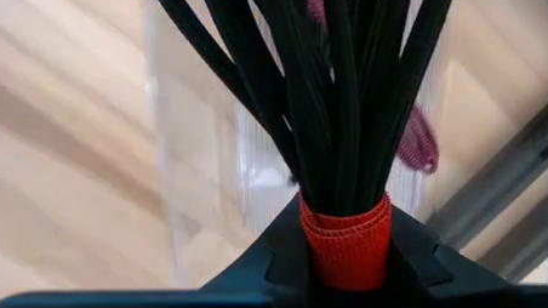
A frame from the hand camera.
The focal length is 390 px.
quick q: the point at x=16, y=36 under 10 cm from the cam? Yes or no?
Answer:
No.
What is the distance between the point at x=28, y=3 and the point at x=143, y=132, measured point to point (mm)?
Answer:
Approximately 89 mm.
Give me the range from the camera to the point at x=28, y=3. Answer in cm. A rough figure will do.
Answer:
It's about 21 cm away.
